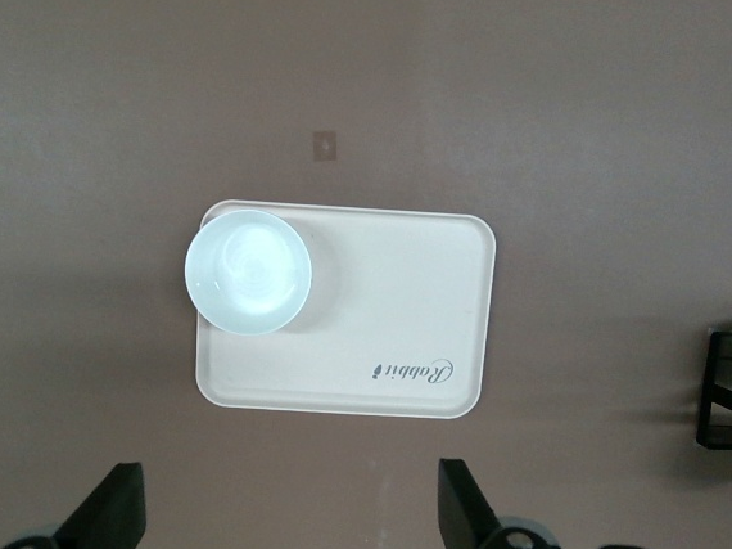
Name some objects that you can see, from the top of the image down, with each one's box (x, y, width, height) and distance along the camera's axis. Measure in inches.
1. white rectangular tray: [196, 201, 300, 217], 21.0 in
2. light blue bowl: [185, 210, 127, 126], 20.0 in

